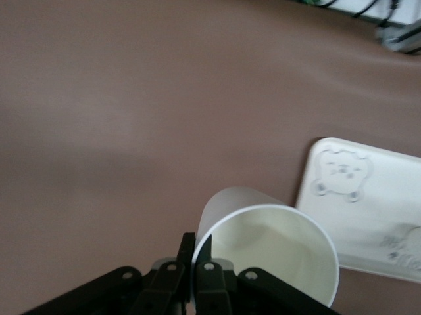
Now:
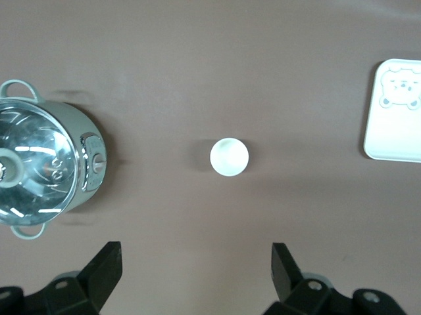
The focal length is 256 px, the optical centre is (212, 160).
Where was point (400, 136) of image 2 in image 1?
[334, 233]
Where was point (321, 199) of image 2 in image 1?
hidden
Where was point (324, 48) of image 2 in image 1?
[251, 110]
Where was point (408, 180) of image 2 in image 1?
[339, 287]
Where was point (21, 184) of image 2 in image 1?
out of view
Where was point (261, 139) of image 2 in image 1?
[156, 214]
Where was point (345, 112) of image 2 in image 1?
[269, 194]
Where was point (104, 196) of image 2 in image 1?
out of view
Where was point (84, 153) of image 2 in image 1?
out of view
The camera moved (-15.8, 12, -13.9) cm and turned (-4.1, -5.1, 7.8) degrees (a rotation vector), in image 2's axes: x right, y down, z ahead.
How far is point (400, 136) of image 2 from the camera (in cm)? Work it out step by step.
Same point in image 1: (334, 233)
Lens distortion: small
Without the rotation = (334, 233) rotated by (4.1, 5.1, -7.8) degrees = (369, 197)
Shift in y = 197 - 136 = 61 px
Pixels from centre = 197 - 160 = 37 px
Depth = (focal length * move down - pixels from centre * move ahead) / shift = (256 * 12 - 37 * (-13.9)) / 61 = (3072 - (-514.3)) / 61 = 3586.3 / 61 = 58.8 cm
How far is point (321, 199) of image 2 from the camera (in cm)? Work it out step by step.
Same point in image 1: hidden, so can't triangulate
Estimated depth ≈ 60.9 cm
